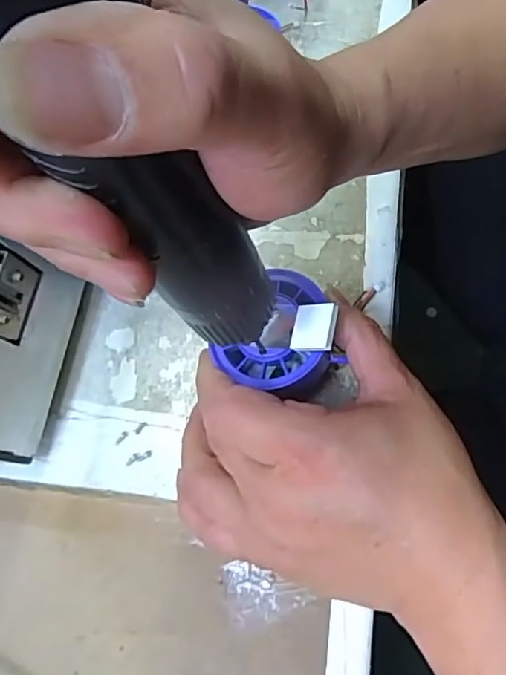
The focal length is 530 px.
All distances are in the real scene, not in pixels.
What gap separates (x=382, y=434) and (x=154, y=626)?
0.132 m

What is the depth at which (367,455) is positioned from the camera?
21.2 cm

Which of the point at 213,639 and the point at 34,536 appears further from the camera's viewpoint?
the point at 34,536

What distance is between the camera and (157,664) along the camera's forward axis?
0.267 metres

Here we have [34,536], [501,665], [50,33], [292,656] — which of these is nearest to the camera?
[50,33]

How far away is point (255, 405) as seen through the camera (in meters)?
0.228

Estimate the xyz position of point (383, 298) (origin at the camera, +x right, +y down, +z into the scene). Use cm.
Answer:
(7.4, -2.3, 29.0)

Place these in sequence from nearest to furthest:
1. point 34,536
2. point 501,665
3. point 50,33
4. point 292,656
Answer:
point 50,33, point 501,665, point 292,656, point 34,536

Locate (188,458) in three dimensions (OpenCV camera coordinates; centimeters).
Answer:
(-2.4, 4.8, 25.9)

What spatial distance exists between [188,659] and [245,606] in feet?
0.091

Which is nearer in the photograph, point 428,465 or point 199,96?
point 199,96

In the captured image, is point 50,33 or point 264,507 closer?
point 50,33

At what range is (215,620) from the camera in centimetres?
26.6

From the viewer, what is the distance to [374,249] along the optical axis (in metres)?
0.299

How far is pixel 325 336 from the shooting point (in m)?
0.232

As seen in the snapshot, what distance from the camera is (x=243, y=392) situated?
0.235 metres

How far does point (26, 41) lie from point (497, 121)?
0.698 ft

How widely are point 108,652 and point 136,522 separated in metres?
0.048

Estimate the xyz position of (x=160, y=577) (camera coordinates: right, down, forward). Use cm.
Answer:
(-3.5, 10.0, 27.6)

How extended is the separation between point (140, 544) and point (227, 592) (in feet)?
0.151

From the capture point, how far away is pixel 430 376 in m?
0.508

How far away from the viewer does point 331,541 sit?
22.2 cm
